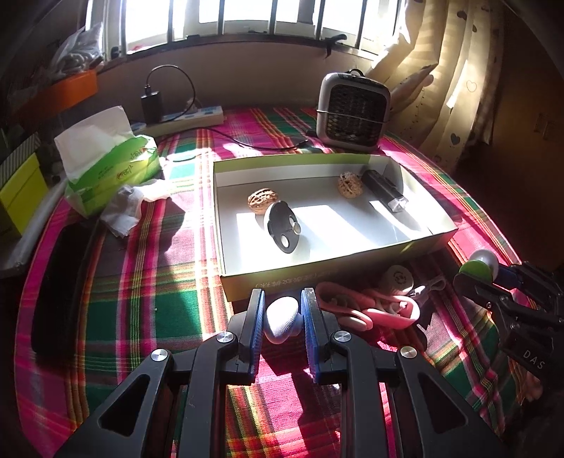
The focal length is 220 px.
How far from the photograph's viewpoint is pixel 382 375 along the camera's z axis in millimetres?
62

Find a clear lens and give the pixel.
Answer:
(398, 204)

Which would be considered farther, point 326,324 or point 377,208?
point 377,208

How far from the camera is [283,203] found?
183mm

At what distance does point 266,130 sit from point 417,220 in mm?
304

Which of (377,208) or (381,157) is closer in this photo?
(377,208)

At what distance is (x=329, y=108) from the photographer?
0.291 m

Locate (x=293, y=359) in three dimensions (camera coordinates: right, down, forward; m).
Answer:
(0.008, 0.079, 0.129)

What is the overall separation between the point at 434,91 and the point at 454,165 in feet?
1.134

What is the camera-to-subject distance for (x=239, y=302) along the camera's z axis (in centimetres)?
15.4

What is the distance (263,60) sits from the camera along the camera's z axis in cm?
43.9

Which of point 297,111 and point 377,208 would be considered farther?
point 297,111

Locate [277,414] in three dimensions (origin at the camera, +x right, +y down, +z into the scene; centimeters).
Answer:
(-0.2, 10.8, 10.2)

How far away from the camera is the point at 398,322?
134mm

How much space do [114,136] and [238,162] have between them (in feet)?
0.613

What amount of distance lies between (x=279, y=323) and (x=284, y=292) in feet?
0.190

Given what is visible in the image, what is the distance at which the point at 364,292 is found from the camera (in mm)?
152

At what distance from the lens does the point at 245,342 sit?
7.6cm
